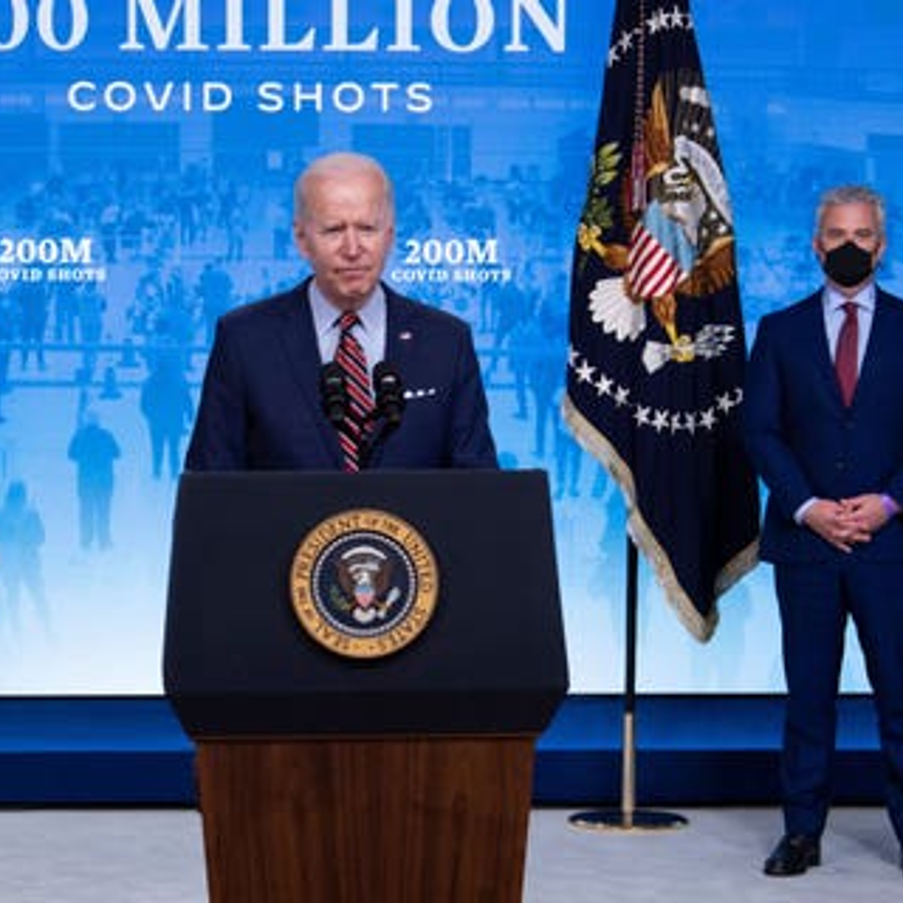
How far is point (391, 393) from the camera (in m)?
2.98
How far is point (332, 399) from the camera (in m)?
2.98
